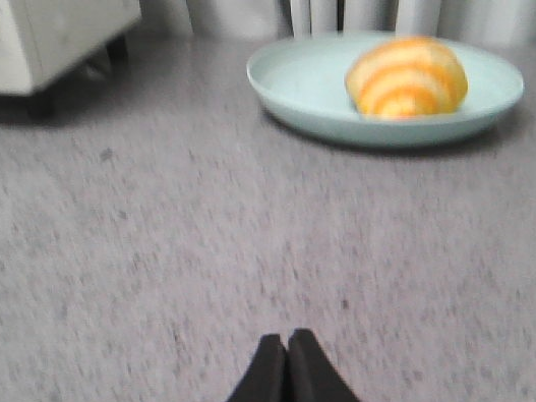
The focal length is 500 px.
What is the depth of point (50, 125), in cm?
34.8
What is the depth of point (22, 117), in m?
0.36
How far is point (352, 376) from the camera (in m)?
0.18
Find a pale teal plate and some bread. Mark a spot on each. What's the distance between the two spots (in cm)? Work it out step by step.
Pale teal plate: at (296, 75), depth ≈ 43.2 cm
Bread: at (409, 76), depth ≈ 32.4 cm
Gap in the image plane ≈ 8.0 cm
Depth gap = 43.2 - 32.4 = 10.8 cm
Distance = √(gap in the image plane² + depth gap²) = √(8.0² + 10.8²) = 13.4 cm
